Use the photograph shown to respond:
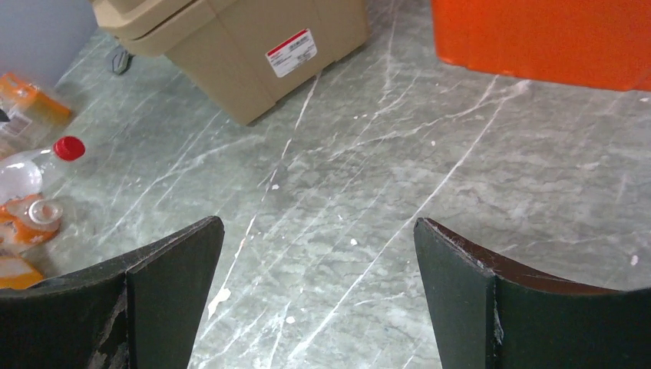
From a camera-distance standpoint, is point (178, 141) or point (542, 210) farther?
point (178, 141)

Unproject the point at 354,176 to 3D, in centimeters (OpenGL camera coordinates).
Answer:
(2.4, 0.7, -35.6)

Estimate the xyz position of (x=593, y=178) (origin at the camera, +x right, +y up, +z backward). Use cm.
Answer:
(23.1, 0.4, -29.0)

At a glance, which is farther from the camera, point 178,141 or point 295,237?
point 178,141

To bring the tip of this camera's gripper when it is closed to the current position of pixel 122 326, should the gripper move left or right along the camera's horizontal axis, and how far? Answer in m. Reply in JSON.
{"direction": "left", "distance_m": 0.044}

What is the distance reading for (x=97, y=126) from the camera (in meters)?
0.51

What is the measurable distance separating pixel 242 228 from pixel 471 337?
0.31m

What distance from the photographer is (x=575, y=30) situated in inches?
10.83

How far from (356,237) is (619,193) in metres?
0.23

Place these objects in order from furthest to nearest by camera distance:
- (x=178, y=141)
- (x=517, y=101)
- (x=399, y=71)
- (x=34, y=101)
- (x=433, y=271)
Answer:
(x=34, y=101)
(x=178, y=141)
(x=399, y=71)
(x=517, y=101)
(x=433, y=271)

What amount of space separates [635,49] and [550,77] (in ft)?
0.22

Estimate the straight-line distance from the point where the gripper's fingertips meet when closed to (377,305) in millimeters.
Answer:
181

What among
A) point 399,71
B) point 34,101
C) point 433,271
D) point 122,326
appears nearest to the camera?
point 122,326

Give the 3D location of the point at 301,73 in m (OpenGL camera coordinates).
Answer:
(-0.036, 0.131, -0.398)

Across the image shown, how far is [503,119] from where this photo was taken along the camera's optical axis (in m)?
0.34

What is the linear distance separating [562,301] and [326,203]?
0.30 metres

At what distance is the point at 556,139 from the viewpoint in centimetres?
31.3

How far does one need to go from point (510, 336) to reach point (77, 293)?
90 mm

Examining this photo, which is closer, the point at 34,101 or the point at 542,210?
the point at 542,210

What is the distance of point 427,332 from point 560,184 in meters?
0.18

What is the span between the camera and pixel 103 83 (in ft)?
1.82

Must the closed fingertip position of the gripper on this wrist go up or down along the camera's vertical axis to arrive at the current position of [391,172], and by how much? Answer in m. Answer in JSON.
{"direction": "up", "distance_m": 0.029}

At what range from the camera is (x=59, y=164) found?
0.50 metres

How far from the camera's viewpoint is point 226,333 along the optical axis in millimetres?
327

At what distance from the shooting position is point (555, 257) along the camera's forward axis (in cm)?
27.5

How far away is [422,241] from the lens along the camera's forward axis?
0.14 meters

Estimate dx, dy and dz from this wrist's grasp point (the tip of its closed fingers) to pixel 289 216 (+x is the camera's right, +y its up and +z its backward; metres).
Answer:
(-0.039, -0.017, -0.210)
